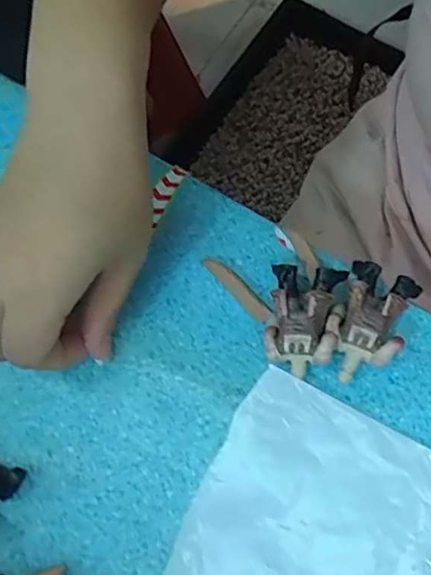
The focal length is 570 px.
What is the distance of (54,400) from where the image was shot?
295mm

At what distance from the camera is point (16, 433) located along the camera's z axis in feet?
0.962

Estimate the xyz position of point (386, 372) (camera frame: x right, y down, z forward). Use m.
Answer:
(0.086, 0.043, 0.271)

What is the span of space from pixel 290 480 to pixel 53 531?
0.372 ft

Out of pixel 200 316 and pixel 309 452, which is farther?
pixel 200 316

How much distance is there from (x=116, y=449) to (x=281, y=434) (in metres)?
0.080

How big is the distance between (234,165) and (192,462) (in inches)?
34.59

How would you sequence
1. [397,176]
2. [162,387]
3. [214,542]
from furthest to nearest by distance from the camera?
[397,176], [162,387], [214,542]

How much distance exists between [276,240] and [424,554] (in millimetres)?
171

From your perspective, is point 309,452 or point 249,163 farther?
point 249,163

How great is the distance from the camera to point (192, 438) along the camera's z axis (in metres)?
0.278

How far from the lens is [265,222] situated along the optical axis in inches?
12.24

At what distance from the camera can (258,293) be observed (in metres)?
0.294

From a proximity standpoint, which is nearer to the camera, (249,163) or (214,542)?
(214,542)

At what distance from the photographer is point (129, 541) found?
26.8 cm

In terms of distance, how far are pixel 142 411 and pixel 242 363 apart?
0.179 feet

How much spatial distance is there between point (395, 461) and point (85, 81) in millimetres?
220

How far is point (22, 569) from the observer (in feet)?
0.890

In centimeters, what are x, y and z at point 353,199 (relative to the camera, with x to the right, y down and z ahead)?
(10.7, -6.6, 42.4)

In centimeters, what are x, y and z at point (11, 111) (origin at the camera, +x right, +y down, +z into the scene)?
(-11.1, -9.8, 34.9)

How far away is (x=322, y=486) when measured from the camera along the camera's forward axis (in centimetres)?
26.2

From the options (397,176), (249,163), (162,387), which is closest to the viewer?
(162,387)

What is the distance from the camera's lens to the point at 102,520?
0.273 meters
